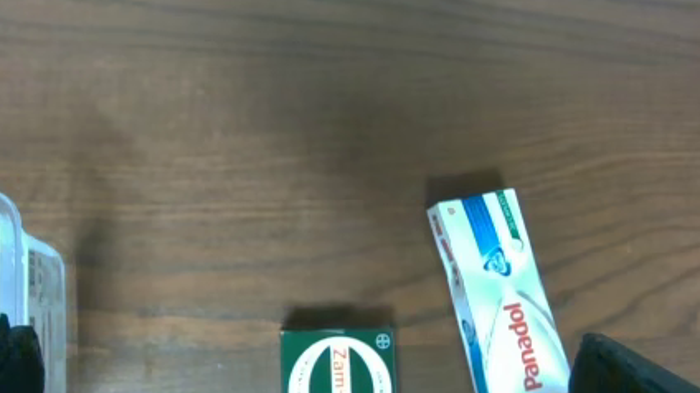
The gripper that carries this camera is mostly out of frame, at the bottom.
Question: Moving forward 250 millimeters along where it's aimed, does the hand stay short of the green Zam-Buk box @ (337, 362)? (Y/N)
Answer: N

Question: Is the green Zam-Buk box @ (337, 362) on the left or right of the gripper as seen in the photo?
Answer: right

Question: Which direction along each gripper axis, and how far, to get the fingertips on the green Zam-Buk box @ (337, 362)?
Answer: 16 millimeters right, 140 millimeters down and 151 millimeters forward

